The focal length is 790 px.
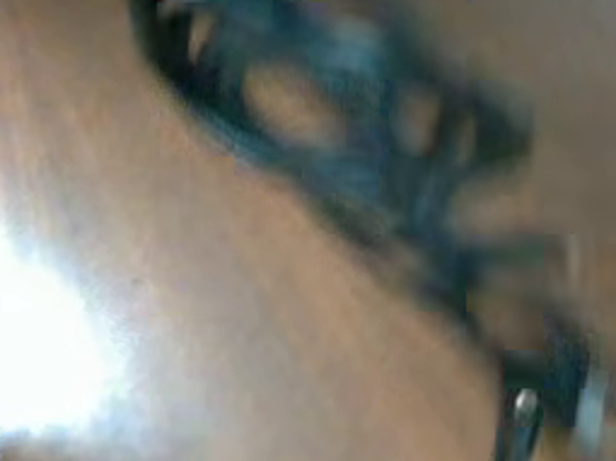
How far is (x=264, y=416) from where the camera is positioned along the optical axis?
463mm

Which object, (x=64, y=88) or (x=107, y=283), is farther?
(x=64, y=88)

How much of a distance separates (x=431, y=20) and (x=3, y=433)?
1.506 ft

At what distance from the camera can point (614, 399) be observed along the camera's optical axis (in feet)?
1.37

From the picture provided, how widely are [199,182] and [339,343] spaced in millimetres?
190

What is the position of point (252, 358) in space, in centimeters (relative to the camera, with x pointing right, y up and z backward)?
(-3.3, -7.8, -49.1)

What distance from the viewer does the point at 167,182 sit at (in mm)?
611

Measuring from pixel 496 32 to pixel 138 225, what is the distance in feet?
1.08

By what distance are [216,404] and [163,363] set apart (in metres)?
0.05

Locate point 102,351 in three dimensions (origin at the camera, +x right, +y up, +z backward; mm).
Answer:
(-130, -77, -521)

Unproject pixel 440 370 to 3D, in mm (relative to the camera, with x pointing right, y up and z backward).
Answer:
(78, -81, -454)

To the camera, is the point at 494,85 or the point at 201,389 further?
the point at 494,85

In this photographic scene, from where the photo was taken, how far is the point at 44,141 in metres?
0.68

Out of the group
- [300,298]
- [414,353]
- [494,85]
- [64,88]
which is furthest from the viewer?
[64,88]

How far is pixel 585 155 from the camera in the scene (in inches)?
21.07

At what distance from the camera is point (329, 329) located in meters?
0.49

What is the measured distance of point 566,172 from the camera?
0.53 m

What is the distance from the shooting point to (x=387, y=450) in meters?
0.43

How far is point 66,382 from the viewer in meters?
0.51

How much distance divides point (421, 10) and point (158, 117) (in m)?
0.25

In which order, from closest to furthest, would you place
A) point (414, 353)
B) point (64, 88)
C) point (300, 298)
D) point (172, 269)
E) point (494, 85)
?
point (414, 353), point (300, 298), point (172, 269), point (494, 85), point (64, 88)

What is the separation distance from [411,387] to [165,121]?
0.33 metres
